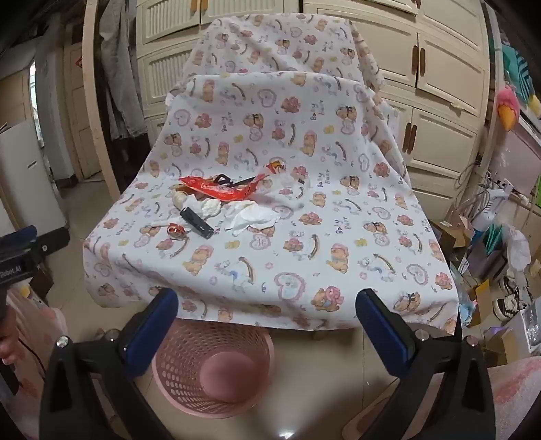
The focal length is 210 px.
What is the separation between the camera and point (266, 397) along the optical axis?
0.399 metres

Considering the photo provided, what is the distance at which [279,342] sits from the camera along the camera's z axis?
53.3cm

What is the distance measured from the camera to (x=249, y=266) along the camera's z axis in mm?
229

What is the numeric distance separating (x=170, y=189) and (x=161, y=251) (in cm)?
17.5

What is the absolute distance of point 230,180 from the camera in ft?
1.231

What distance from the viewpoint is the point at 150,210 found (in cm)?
32.0

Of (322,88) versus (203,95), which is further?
(203,95)

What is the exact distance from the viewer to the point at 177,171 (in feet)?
1.376

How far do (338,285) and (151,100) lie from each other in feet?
2.621

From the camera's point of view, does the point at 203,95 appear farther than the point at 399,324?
Yes

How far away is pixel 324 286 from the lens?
207 millimetres

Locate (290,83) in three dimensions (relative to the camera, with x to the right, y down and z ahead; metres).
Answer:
(0.035, -0.235, 0.305)

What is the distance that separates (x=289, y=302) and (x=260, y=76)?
353 mm

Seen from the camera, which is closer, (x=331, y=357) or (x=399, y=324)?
(x=399, y=324)

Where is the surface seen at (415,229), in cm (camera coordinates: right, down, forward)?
(23.6, 1.3, 28.2)

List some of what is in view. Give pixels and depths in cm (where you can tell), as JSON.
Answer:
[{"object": "bear-print cloth", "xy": [303, 237], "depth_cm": 26.8}, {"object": "empty pink mesh basket", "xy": [214, 364]}]

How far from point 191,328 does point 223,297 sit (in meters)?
0.277

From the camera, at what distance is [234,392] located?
0.404 m
